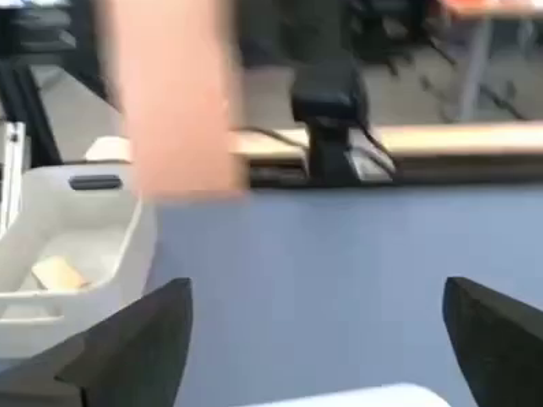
Assess if pixel x=296, y=191 is at a larger distance from the camera than pixel x=417, y=299. Answer yes or no.
Answer: Yes
farther from camera: pixel x=152, y=355 than pixel x=290, y=316? Answer yes or no.
Answer: No
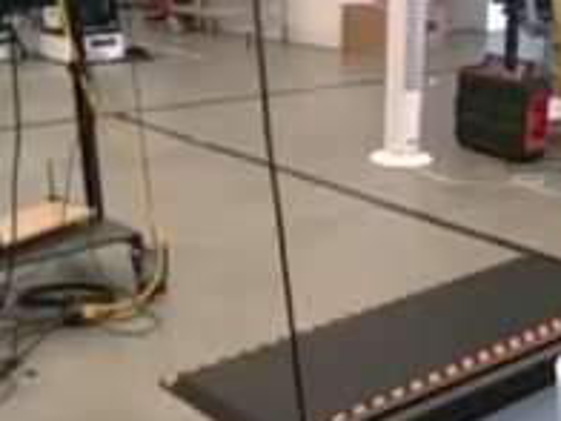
farther from camera: pixel x=78, y=224 than pixel x=548, y=130? Answer yes or no.
Answer: No
